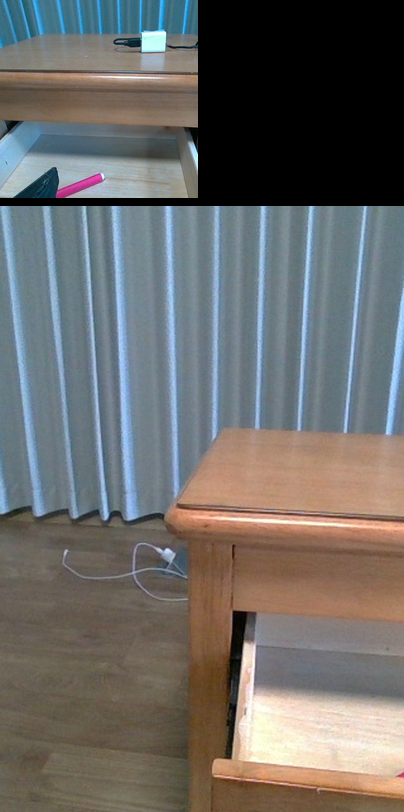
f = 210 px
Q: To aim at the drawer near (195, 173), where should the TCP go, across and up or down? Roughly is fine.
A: That's 10 cm right and 15 cm down.
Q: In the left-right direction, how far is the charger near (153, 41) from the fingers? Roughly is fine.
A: 5 cm right to line up with the charger near (153, 41).
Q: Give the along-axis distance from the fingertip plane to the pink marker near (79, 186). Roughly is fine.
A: Estimated 19 cm.
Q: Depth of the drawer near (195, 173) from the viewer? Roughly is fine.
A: The depth is 32 cm.
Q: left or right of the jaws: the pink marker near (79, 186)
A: From what I can see, left.
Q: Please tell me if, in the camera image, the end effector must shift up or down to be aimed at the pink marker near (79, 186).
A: Go down to aim at the pink marker near (79, 186).
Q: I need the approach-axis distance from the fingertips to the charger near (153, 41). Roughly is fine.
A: Roughly 34 cm.
